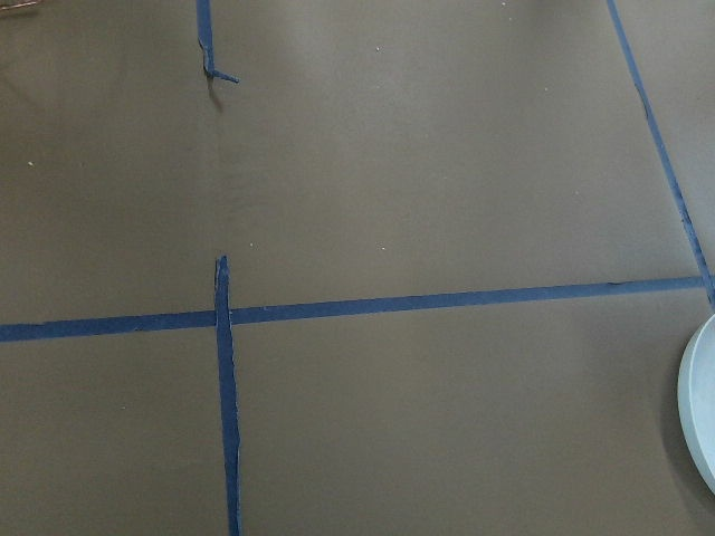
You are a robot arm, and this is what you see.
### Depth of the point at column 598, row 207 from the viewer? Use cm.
approx. 43.2 cm

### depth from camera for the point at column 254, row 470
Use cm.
approx. 29.7 cm

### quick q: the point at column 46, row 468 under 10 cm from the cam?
no

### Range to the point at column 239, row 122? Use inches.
approx. 14.2 in

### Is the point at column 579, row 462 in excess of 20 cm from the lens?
yes

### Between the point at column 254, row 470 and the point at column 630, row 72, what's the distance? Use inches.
approx. 19.1 in

